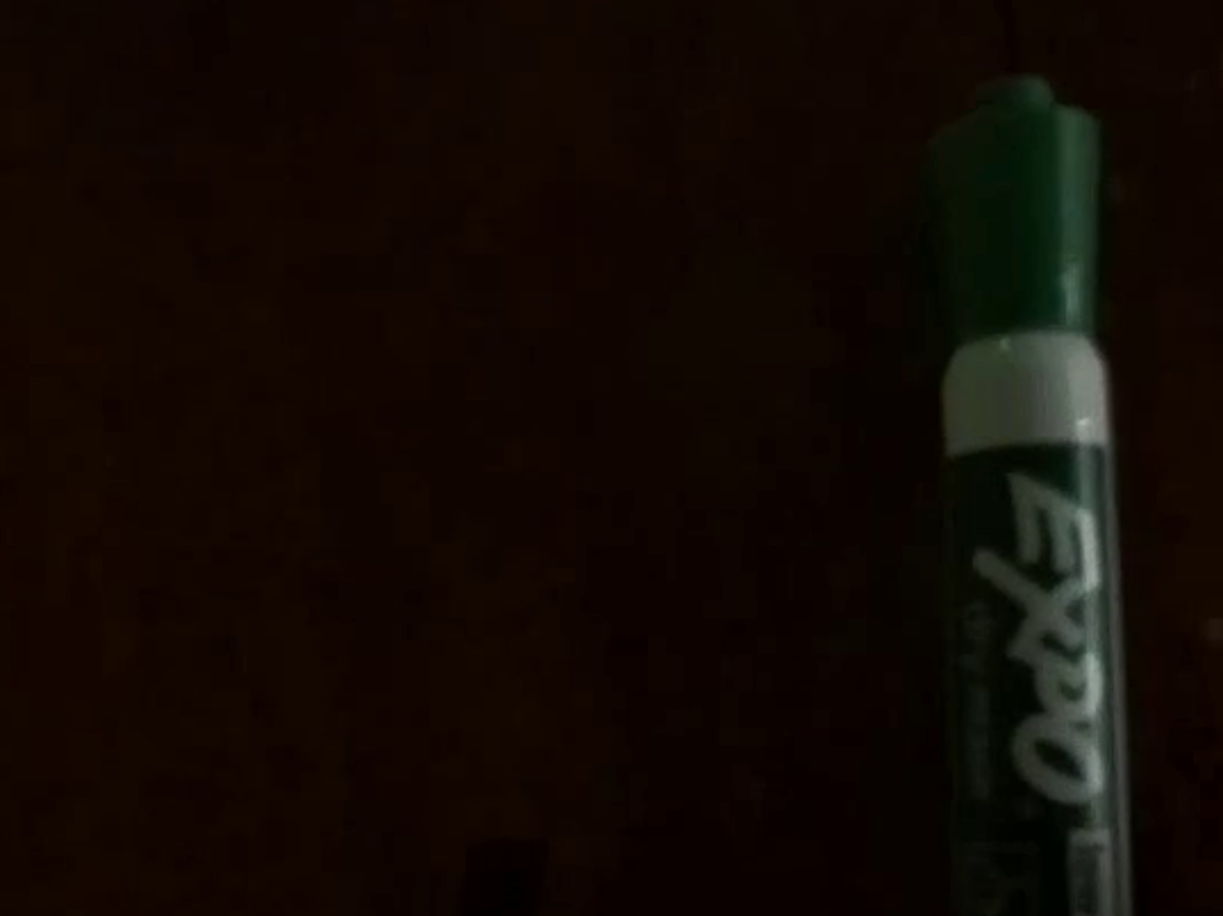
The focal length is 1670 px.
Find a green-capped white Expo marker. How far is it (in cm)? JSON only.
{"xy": [1017, 157], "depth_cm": 17.0}
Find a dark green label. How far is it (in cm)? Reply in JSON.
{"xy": [1037, 680], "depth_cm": 16.7}
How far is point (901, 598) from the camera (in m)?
0.190
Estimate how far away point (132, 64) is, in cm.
21.1
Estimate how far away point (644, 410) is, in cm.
19.6
